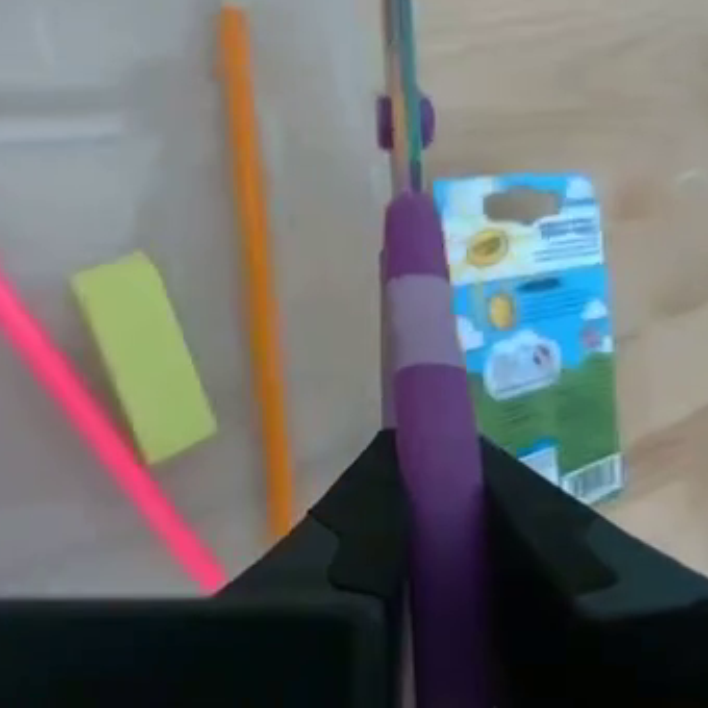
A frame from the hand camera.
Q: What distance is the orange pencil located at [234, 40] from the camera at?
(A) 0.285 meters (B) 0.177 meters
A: B
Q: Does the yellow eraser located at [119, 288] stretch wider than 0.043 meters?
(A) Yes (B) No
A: B
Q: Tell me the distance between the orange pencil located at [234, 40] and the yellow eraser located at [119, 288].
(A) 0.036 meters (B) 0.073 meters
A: B
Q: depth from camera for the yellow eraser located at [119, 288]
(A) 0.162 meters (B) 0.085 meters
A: A
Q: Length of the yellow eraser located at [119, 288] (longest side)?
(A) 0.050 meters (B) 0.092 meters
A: A
